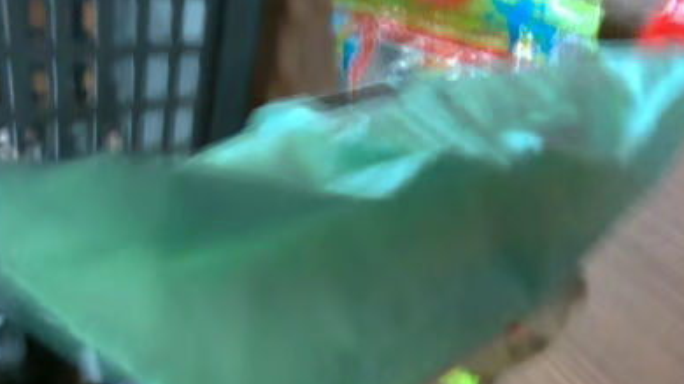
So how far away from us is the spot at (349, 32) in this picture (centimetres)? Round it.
Its depth is about 27 centimetres.

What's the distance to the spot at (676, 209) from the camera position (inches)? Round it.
Depth: 8 inches.

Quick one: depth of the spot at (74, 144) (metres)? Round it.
Approximately 0.35 metres.

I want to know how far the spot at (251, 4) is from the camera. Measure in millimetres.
I'd say 383 millimetres.

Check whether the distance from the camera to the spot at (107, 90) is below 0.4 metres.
Yes

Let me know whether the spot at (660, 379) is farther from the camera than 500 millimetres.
No

